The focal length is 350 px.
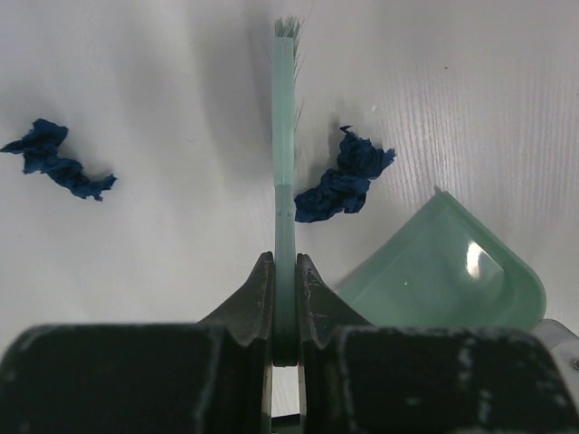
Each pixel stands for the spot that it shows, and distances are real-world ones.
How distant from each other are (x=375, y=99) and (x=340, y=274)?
150 millimetres

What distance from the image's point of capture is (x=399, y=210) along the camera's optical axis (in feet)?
0.98

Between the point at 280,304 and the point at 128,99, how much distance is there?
0.23 metres

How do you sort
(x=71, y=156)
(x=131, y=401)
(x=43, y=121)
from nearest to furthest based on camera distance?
(x=131, y=401) → (x=43, y=121) → (x=71, y=156)

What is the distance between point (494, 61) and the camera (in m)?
0.26

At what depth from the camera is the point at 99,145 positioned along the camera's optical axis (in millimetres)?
278

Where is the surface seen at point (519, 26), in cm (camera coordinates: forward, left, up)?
(25.6, -16.6, 14.2)

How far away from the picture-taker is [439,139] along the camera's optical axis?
280 mm

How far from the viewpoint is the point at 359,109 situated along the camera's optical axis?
0.895 ft

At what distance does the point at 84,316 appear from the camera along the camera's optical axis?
0.33 m

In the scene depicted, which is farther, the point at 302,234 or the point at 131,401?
the point at 302,234

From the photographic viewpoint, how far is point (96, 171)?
284 millimetres

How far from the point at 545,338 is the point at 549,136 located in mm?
188

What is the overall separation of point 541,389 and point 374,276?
29.1cm

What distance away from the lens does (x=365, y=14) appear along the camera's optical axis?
253 millimetres

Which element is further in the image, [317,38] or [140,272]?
[140,272]

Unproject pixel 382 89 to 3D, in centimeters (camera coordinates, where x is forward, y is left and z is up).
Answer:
(26.8, -6.8, 10.0)

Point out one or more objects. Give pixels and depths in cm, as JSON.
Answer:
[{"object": "pale green dustpan", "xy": [448, 276], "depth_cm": 31.5}, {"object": "pale green brush", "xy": [285, 136], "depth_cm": 15.7}]
